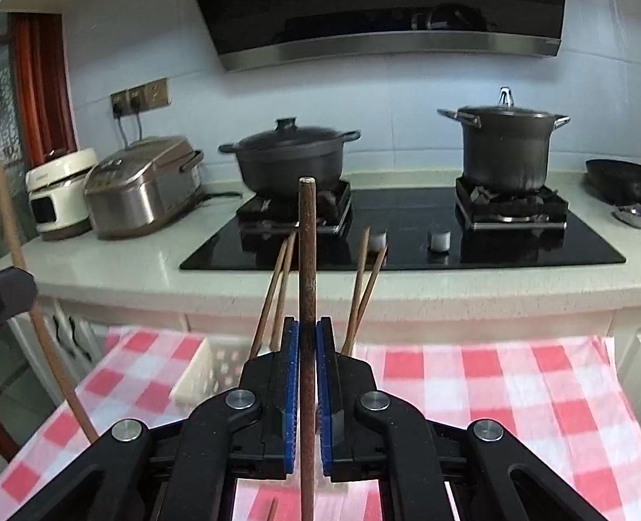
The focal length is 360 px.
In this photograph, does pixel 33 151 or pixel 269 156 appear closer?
pixel 269 156

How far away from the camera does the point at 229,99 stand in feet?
3.224

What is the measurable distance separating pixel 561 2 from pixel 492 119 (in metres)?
0.444

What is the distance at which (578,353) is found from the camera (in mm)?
433

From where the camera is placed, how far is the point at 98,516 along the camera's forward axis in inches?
1.67

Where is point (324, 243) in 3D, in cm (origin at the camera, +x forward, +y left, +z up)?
(65.8, -0.8, 3.1)

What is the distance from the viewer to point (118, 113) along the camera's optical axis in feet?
3.450

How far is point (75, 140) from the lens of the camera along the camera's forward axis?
44.48 inches

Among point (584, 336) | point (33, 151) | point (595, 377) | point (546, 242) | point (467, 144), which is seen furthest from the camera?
point (33, 151)

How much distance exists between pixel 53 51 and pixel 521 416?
5.596 feet

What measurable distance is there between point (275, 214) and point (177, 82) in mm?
641

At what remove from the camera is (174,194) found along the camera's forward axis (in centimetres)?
86.4

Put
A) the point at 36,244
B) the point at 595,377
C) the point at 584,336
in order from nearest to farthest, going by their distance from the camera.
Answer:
the point at 595,377 < the point at 584,336 < the point at 36,244

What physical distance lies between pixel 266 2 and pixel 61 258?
81.2cm

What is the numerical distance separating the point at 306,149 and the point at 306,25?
0.367 metres

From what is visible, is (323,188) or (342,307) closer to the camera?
(342,307)

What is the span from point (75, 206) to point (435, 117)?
1.055 meters

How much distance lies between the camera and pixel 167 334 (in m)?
0.608

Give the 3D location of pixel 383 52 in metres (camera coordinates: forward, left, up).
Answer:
(0.784, -0.162, 0.513)

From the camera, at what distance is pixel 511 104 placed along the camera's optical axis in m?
0.593

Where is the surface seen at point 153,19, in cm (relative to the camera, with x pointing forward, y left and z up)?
(88.9, 53.6, 77.8)

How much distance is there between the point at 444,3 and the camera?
0.643m
